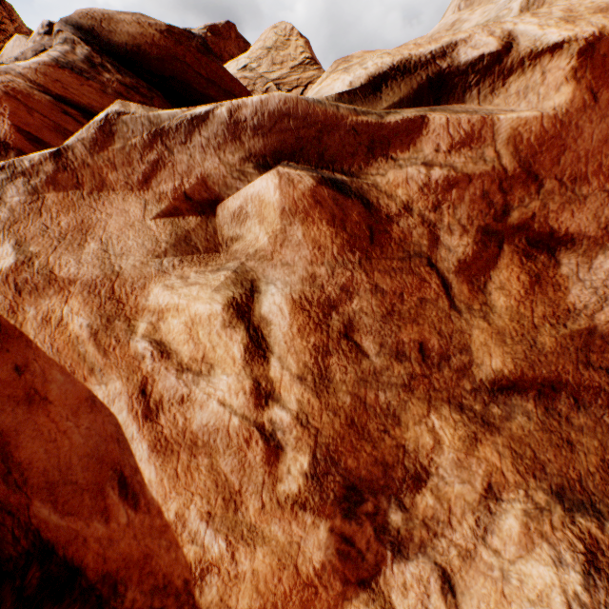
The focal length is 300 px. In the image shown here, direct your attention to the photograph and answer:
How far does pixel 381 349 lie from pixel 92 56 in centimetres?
1145

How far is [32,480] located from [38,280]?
7.66 ft

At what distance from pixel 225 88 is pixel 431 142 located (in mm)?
9291

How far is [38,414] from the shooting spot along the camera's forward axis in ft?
11.8

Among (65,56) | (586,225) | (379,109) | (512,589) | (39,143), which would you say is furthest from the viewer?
(65,56)

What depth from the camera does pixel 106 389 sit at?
3664 millimetres

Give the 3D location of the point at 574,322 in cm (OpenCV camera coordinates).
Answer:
(324, 21, 365)

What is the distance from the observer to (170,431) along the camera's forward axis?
11.3 ft

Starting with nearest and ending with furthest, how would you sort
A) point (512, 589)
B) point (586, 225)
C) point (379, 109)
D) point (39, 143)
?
point (512, 589), point (586, 225), point (379, 109), point (39, 143)

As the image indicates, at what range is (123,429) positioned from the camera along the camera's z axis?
11.6 feet

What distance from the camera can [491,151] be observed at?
11.6ft

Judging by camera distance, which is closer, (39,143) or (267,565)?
(267,565)

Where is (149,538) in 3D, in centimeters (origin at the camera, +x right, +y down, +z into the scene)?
(-169, 255, 333)

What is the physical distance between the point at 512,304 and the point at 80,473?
18.1 feet

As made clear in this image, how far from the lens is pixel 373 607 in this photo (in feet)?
10.8

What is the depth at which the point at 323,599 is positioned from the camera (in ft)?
10.7

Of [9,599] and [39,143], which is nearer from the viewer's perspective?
[9,599]

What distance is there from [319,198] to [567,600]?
4.88 m

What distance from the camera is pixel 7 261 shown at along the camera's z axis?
12.6ft

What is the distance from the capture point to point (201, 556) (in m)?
3.27

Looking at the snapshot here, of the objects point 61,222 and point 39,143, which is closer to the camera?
point 61,222

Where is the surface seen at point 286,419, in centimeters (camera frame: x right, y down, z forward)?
(-19, 127, 336)

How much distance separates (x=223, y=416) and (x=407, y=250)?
9.51 ft
